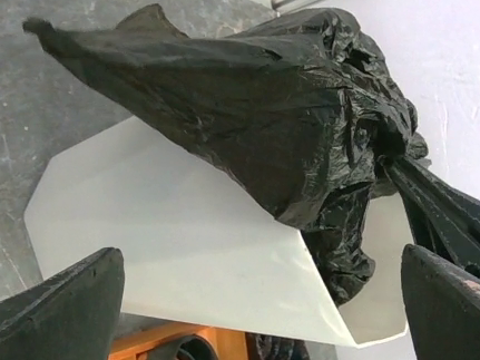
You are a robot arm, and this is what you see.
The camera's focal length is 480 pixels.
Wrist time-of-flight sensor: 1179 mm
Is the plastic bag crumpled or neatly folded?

Crumpled

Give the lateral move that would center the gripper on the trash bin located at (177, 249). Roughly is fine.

left: 52 mm

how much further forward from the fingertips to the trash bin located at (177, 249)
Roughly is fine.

84 mm

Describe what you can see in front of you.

A white bin-like container with angled edges stands on a grey floor next to a pale wall, with a crumpled black plastic bag draped over its top. Dark gripper fingers show at the lower left and right corners. Something orange with a dark round object beside it is partly visible at the bottom.

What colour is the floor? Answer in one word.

Grey

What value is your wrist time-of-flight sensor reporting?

My wrist time-of-flight sensor is reporting 1179 mm.

